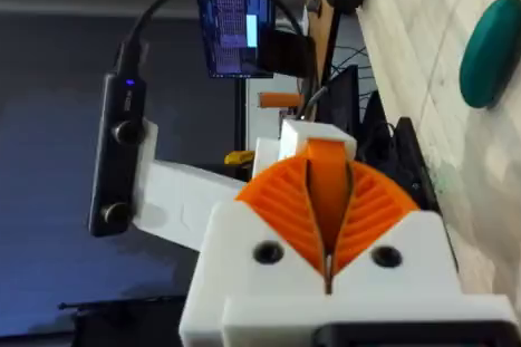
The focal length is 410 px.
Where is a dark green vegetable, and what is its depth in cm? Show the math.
Position in the image: (494, 48)
Edge pixels: (469, 39), (518, 62)
Size in pixels = √((518 − 469)² + (62 − 39)²) = 54 px
Actual size ≈ 4.1 cm
Depth = focal length × actual size ÷ size in pixels = 410 × 4.1 ÷ 54 = 31.1 cm
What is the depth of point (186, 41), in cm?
216.4
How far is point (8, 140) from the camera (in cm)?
181.8
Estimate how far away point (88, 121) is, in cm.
190.8
